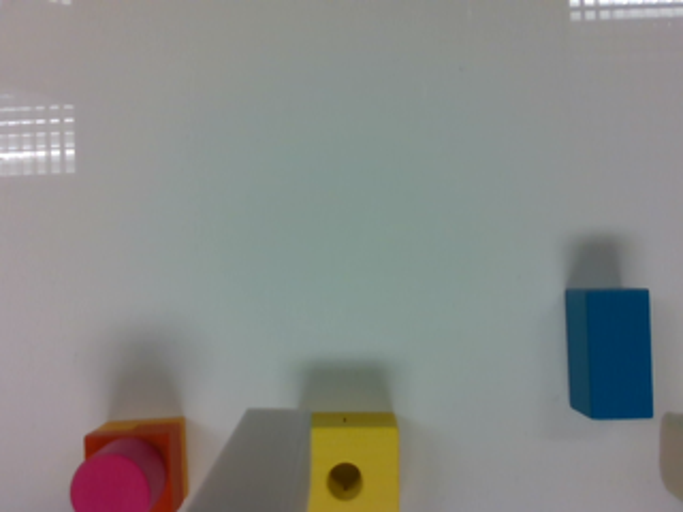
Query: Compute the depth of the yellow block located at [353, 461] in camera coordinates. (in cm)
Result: 30.5 cm
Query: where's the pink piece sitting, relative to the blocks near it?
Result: The pink piece is on top of the orange-red block at the bottom left.
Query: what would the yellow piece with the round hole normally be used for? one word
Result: Building
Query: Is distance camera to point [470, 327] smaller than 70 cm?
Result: Yes
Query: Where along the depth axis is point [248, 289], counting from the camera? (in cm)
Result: 33.5 cm
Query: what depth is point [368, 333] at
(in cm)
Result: 33.4 cm
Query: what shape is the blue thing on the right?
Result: It's a rectangular block.
